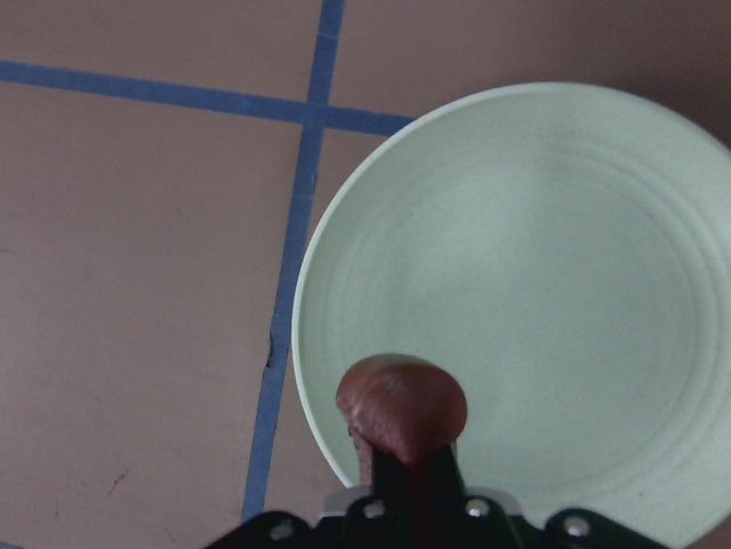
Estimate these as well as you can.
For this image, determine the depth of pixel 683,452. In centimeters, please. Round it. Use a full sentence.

From where the picture was taken, pixel 683,452 is about 22 cm away.

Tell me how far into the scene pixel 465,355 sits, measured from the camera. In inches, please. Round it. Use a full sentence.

From where the picture was taken, pixel 465,355 is about 9 in away.

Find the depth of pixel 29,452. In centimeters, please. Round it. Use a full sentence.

The distance between the lens and pixel 29,452 is 26 cm.

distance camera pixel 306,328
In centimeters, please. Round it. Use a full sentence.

Seen from the camera, pixel 306,328 lies at a depth of 22 cm.

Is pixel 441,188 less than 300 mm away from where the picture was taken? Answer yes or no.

Yes.

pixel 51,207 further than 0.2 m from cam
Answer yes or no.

Yes.

